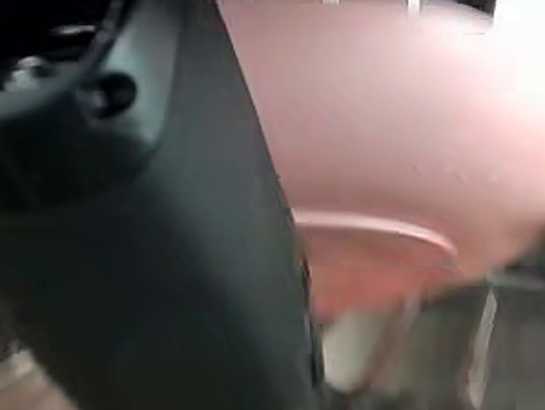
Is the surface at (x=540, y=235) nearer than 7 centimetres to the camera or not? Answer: no
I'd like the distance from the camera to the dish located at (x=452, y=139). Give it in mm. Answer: approx. 90 millimetres
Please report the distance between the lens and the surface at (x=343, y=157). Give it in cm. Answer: approx. 9.1 centimetres
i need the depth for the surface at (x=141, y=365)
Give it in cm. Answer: approx. 7.4 centimetres
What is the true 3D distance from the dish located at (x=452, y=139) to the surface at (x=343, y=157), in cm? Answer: approx. 1.9 centimetres
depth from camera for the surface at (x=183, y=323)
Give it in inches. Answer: approx. 2.7 inches
